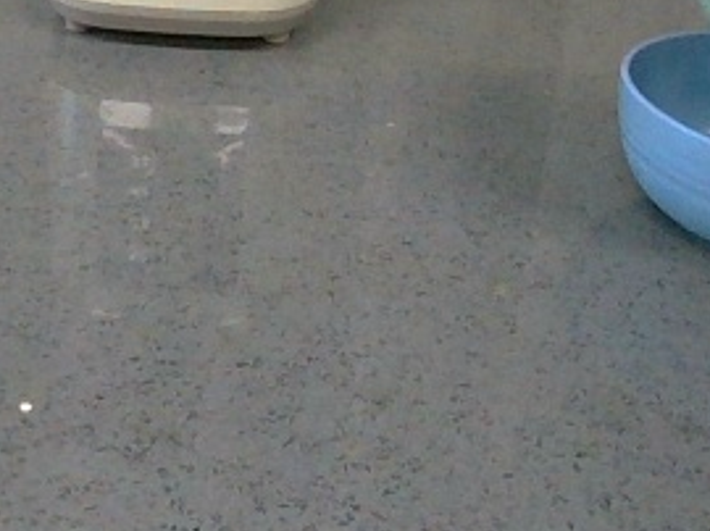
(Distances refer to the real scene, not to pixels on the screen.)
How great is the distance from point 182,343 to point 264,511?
0.254 ft

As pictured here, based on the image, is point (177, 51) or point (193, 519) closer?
point (193, 519)

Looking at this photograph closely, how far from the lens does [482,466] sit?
31.8 cm

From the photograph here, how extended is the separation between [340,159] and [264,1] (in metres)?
0.11

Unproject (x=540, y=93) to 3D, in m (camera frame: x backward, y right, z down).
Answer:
(-0.559, 0.093, -0.089)

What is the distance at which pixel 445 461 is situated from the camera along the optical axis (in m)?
0.32

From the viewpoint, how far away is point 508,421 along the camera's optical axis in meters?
0.34

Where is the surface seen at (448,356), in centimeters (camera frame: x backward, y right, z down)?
(-36.2, 3.0, 3.0)

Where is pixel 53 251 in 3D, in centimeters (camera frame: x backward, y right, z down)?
(-38.5, -11.3, -0.5)

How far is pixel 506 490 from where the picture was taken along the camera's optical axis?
31.2 cm

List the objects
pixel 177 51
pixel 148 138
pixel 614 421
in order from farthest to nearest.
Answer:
pixel 177 51
pixel 148 138
pixel 614 421

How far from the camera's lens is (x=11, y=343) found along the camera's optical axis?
335 millimetres

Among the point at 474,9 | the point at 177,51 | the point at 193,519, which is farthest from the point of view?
the point at 474,9

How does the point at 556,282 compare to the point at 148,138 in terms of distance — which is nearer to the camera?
the point at 556,282

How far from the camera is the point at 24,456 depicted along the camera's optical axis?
0.965ft

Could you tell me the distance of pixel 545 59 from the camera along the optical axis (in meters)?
0.60

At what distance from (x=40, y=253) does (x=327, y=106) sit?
0.18 m

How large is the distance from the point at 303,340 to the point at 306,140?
0.15 m

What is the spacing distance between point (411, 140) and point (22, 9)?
9.95 inches

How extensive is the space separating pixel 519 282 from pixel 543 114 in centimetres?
15.8

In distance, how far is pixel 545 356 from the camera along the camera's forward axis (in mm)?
369

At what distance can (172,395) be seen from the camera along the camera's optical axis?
325 millimetres

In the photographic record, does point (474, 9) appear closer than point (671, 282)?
No
